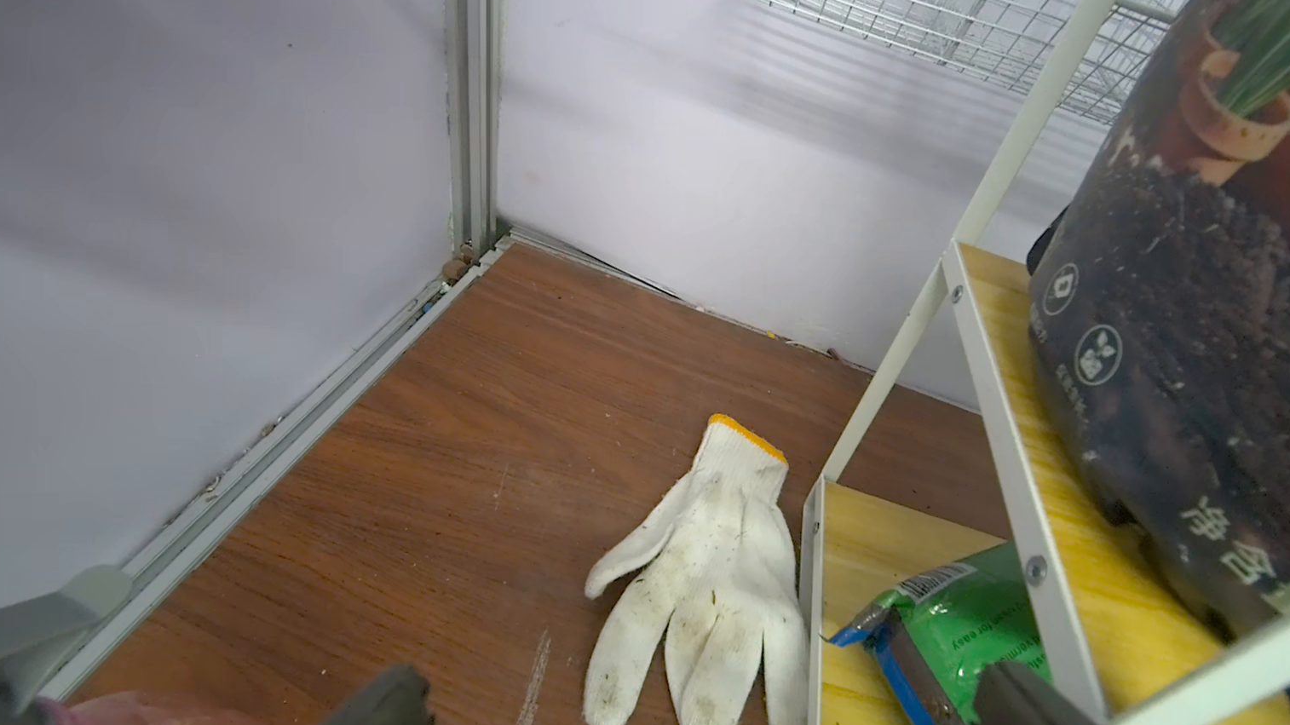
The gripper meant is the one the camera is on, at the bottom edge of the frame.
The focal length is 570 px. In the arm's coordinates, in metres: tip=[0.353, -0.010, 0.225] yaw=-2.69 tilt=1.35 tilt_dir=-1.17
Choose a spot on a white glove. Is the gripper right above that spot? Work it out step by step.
White glove: at (716, 585)
Spot straight below the gripper: below the image
Offset right in the image ≈ 0.063 m
Offset up in the image ≈ 0.136 m
Image right, in the arm's axes = (cos(yaw), sin(yaw)) = (cos(-2.69), sin(-2.69)) = (-0.900, -0.436)
Image up, in the arm's axes = (-sin(yaw), cos(yaw)) = (0.436, -0.900)
Move = offset right × image right + offset up × image up = 0.063 × (-0.900, -0.436) + 0.136 × (0.436, -0.900) = (0.003, -0.150) m
Goal = tip + move = (0.353, -0.010) + (0.003, -0.150) = (0.356, -0.160) m
Length of the move = √(0.003² + (-0.150)²) = 0.150 m
Lined up (within 0.02 m)? 0.150 ≥ 0.02, so no
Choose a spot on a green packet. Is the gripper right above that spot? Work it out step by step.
Green packet: at (950, 624)
Spot straight below the gripper: below the image
Offset right in the image ≈ 0.147 m
Offset up in the image ≈ 0.088 m
Image right, in the arm's axes = (cos(yaw), sin(yaw)) = (cos(-2.69), sin(-2.69)) = (-0.900, -0.436)
Image up, in the arm's axes = (-sin(yaw), cos(yaw)) = (0.436, -0.900)
Move = offset right × image right + offset up × image up = 0.147 × (-0.900, -0.436) + 0.088 × (0.436, -0.900) = (-0.094, -0.143) m
Goal = tip + move = (0.353, -0.010) + (-0.094, -0.143) = (0.259, -0.153) m
Length of the move = √((-0.094)² + (-0.143)²) = 0.171 m
Lined up (within 0.02 m)? 0.171 ≥ 0.02, so no
